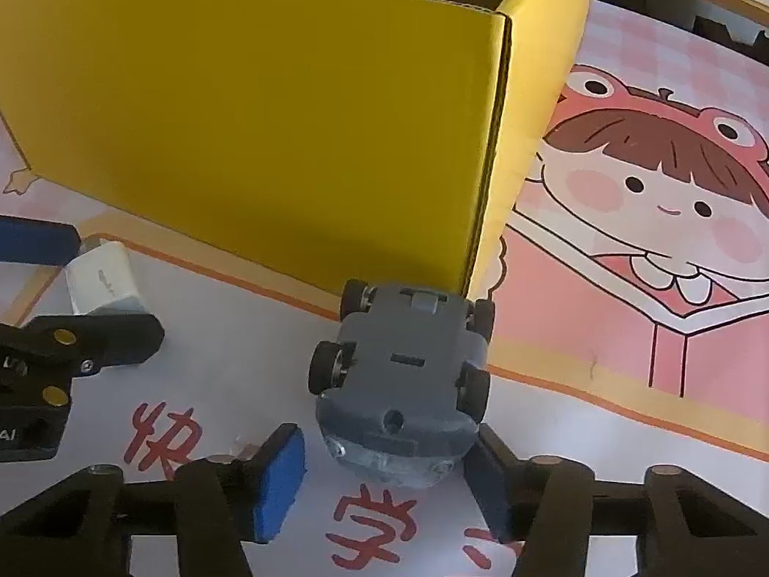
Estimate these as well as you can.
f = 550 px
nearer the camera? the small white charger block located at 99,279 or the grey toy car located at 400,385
The grey toy car.
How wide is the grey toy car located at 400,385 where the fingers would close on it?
4.0 cm.
